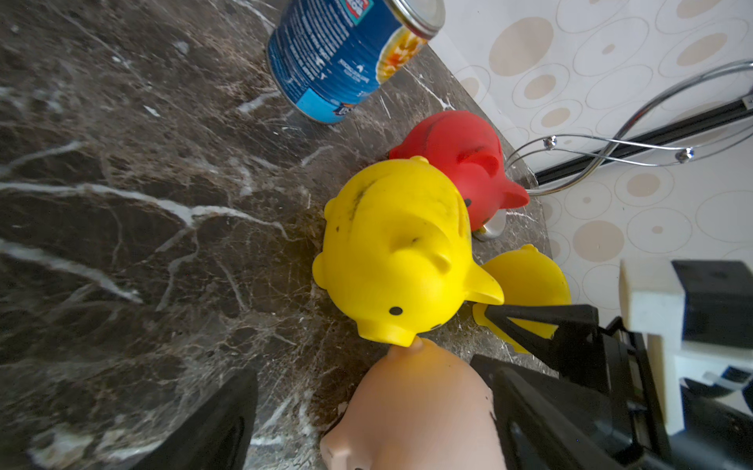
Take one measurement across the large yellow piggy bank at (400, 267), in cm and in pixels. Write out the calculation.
Physical size ≈ 9.8 cm
Edge pixels: (358, 173), (429, 329)
Size in pixels = √((429 − 358)² + (329 − 173)²) = 171 px
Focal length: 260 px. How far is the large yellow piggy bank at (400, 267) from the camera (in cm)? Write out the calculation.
Distance from the camera = focal length × physical size ÷ size in pixels = 260 × 9.8 ÷ 171 = 14.9 cm
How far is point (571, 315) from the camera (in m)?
0.208
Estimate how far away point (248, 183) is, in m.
0.179
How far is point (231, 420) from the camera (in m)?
0.078
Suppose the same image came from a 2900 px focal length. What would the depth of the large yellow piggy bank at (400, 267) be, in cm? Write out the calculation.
Distance from the camera = focal length × physical size ÷ size in pixels = 2900 × 9.8 ÷ 171 = 166.2 cm
